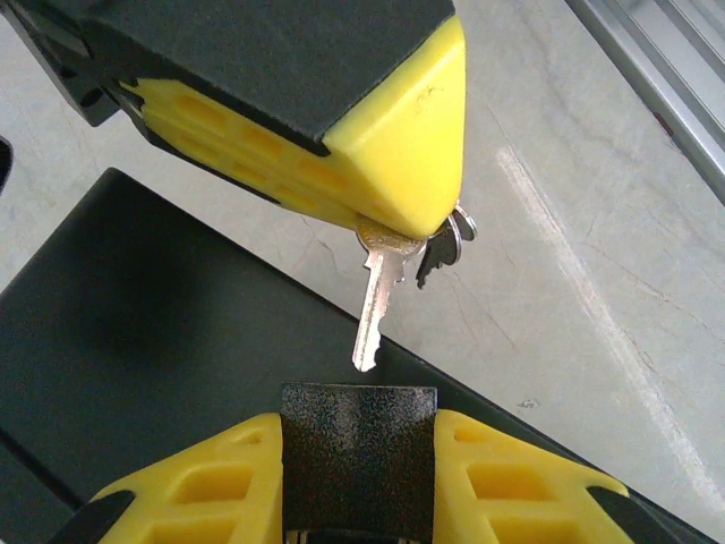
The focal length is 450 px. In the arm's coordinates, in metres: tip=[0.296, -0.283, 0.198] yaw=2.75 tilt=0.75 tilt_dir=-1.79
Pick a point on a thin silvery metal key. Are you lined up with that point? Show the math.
Thin silvery metal key: at (376, 298)
Going straight down, the gripper lands at: (359, 441)
Error right in the picture ≈ 0.005 m
Error up in the picture ≈ 0.029 m
Picture right, in the arm's axes = (cos(yaw), sin(yaw)) = (cos(2.75), sin(2.75)) = (-0.924, 0.382)
Picture up, in the arm's axes = (-sin(yaw), cos(yaw)) = (-0.382, -0.924)
Move = error right · picture right + error up · picture up = 0.005 · (-0.924, 0.382) + 0.029 · (-0.382, -0.924) = (-0.016, -0.025) m
New position = tip + move = (0.296, -0.283) + (-0.016, -0.025) = (0.280, -0.308) m
Length of the move = √((-0.016)² + (-0.025)²) = 0.030 m
Lined up (within 0.02 m)? 0.030 ≥ 0.02, so no
